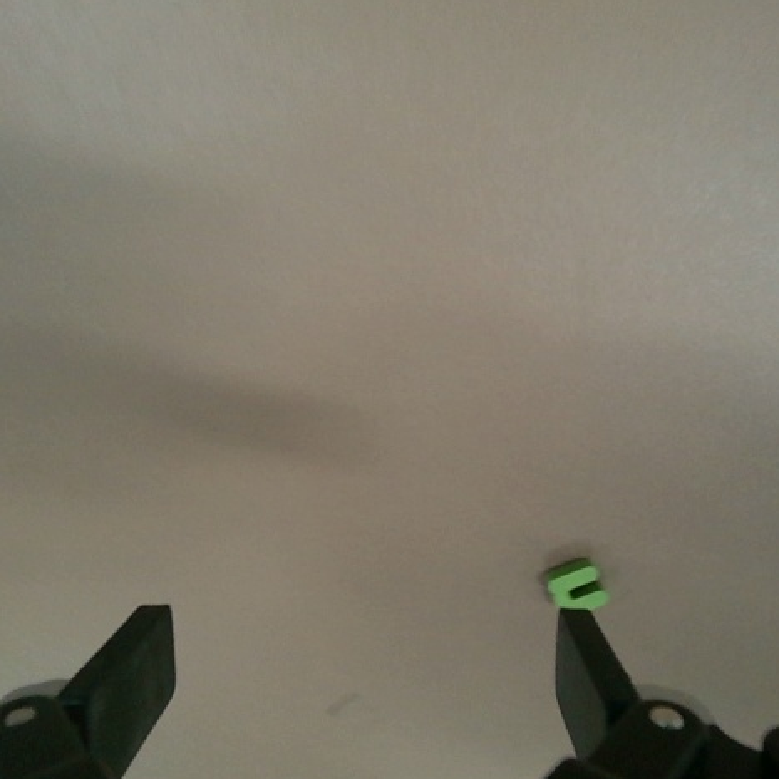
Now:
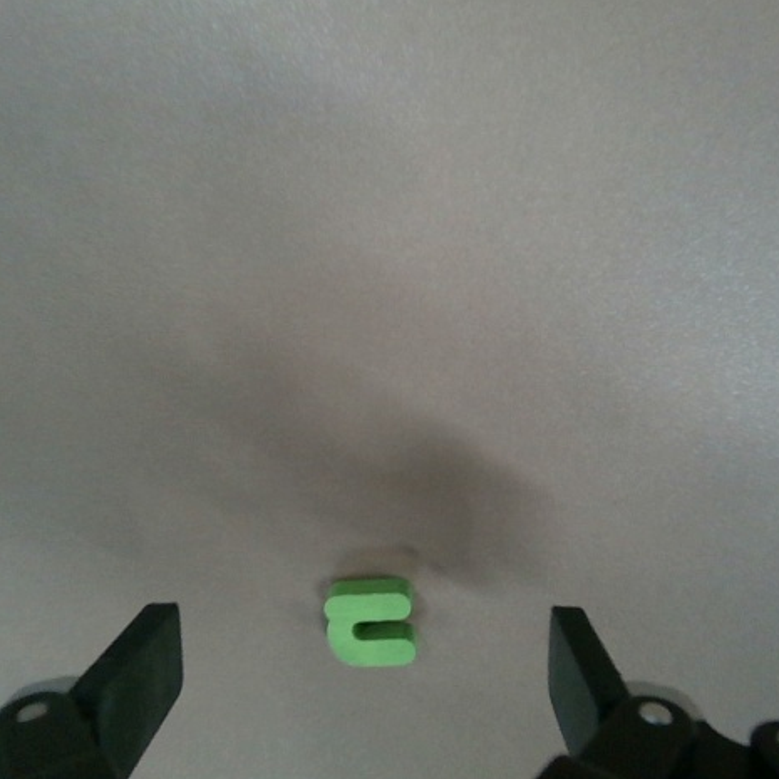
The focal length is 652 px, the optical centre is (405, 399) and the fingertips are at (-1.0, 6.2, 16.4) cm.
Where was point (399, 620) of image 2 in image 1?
[593, 581]
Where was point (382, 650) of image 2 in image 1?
[588, 600]
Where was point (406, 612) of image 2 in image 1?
[595, 576]
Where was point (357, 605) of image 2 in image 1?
[566, 581]
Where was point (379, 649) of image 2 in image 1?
[586, 600]
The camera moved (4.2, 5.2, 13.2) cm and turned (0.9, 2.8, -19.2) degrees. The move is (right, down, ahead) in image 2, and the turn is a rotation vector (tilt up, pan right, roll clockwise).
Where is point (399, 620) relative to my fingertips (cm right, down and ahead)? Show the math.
Same point in image 1: (593, 581)
Lens distortion: small
Without the rotation = (593, 581) rotated by (-0.9, -2.8, 19.2) degrees = (489, 636)
Disparity in x = 489 - 399 = 90 px
Pixels from centre = 489 - 405 = 84 px
Depth = (focal length * move right - pixels from centre * move ahead) / disparity = (652 * 4.2 - 84 * 13.2) / 90 = (2738.4 - 1108.8) / 90 = 1629.6 / 90 = 18.1 cm
Right of the camera = (x - centre x) * depth / focal length = (399 - 405) * 18.1 / 652 = -0.2 cm
Down from the camera = (y - centre y) * depth / focal length = (620 - 399) * 18.1 / 652 = 6.1 cm
From the fingertips = (right, down, depth) - fingertips = (-0.2, 6.1, 18.1) - (-1.0, 6.2, 16.4) = (0.8, -0.1, 1.7) cm
Between the fingers? no
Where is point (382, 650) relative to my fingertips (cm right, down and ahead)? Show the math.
Same point in image 1: (588, 600)
Lens distortion: small
Without the rotation = (588, 600) rotated by (-0.9, -2.8, 19.2) degrees = (478, 653)
Disparity in x = 478 - 382 = 96 px
Pixels from centre = 478 - 405 = 73 px
Depth = (focal length * move right - pixels from centre * move ahead) / disparity = (652 * 4.2 - 73 * 13.2) / 96 = (2738.4 - 963.6) / 96 = 1774.8 / 96 = 18.5 cm
Right of the camera = (x - centre x) * depth / focal length = (382 - 405) * 18.5 / 652 = -0.7 cm
Down from the camera = (y - centre y) * depth / focal length = (650 - 399) * 18.5 / 652 = 7.1 cm
From the fingertips = (right, down, depth) - fingertips = (-0.7, 7.1, 18.5) - (-1.0, 6.2, 16.4) = (0.3, 0.9, 2.1) cm
Between the fingers? no
